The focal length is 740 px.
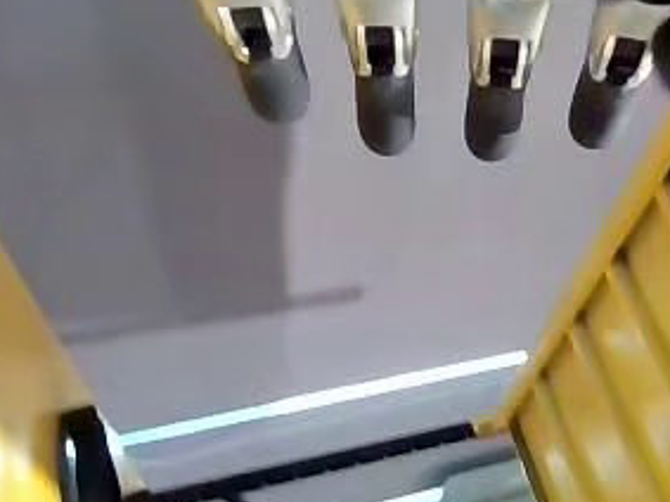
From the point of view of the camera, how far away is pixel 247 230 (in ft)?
3.543

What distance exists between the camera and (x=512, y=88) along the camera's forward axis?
0.659ft

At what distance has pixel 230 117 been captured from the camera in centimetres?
91.7

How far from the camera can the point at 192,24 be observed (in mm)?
820
